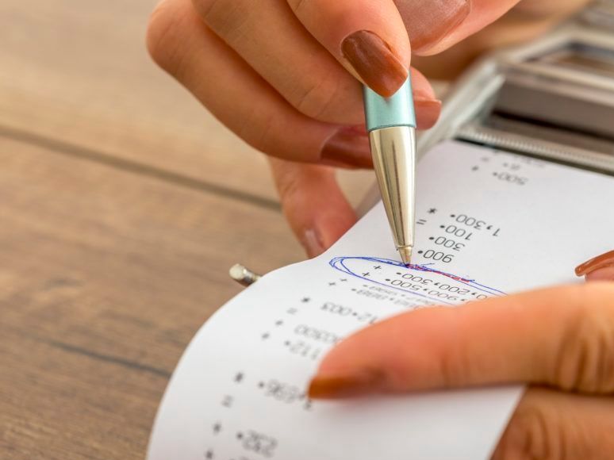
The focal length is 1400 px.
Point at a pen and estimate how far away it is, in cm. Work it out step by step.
Position in the image: (395, 159)
Endpoints: (388, 98), (404, 262)
Size in the image = √((404 - 388)² + (262 - 98)²) = 165 px
True size ≈ 3.2 cm
Depth = focal length × true size / size in the image = 1400 × 3.2 / 165 = 27.2 cm
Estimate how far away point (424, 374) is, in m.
0.211
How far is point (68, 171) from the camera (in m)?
0.370
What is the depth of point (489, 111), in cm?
34.2
